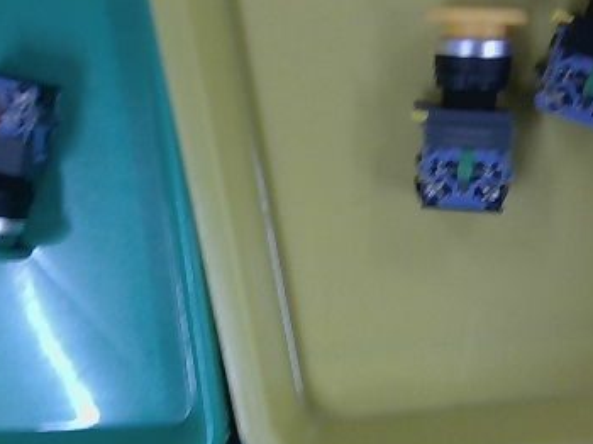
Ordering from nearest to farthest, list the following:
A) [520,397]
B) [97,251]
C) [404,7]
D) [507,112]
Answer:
[507,112], [404,7], [520,397], [97,251]

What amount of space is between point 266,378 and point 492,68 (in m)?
0.145

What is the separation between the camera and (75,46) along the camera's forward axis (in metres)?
0.322

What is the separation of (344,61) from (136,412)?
0.179 m

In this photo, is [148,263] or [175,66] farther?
[148,263]

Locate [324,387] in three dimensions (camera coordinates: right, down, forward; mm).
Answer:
(12, 70, 329)

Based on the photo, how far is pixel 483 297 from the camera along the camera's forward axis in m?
0.313

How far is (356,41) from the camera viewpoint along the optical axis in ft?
0.979

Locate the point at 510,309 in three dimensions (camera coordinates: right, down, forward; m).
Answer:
(0.086, 0.035, 0.312)

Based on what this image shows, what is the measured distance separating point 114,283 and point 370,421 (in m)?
0.125

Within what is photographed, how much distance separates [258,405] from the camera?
1.010 ft

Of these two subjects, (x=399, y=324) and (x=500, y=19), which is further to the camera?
(x=399, y=324)

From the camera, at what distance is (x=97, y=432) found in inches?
13.80

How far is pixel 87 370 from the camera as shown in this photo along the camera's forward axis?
351 mm

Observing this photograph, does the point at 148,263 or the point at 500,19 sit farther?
the point at 148,263

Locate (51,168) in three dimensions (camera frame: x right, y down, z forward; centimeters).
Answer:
(-10.3, -2.2, 33.3)

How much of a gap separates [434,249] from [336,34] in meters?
0.092

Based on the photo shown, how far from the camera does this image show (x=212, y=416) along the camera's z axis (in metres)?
0.324

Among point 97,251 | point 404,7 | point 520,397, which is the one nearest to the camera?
point 404,7

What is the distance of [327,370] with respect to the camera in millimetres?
328

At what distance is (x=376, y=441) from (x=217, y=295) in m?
0.088

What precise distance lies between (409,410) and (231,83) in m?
0.152

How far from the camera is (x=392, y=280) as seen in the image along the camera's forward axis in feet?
1.041
